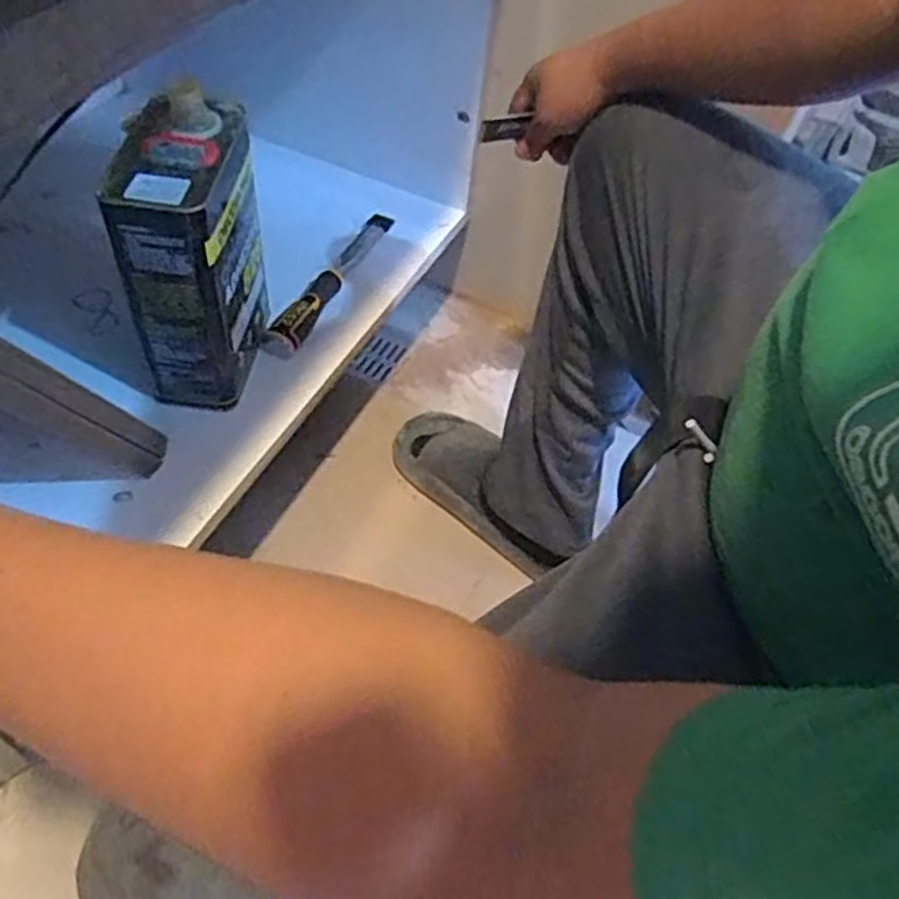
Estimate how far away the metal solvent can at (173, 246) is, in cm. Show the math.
Endpoints: (167, 89), (203, 409)
True size ~ 31.5 cm
Apparent size = sqrt((203 - 167)**2 + (409 - 89)**2) = 322 px
Focal length ~ 770 px
Depth = focal length * true size / apparent size = 770 * 31.5 / 322 = 75.3 cm
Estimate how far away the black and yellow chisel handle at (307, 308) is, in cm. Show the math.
Endpoints: (337, 272), (270, 353)
True size ~ 12.3 cm
Apparent size = sqrt((337 - 270)**2 + (353 - 272)**2) = 105 px
Depth = focal length * true size / apparent size = 770 * 12.3 / 105 = 90.2 cm
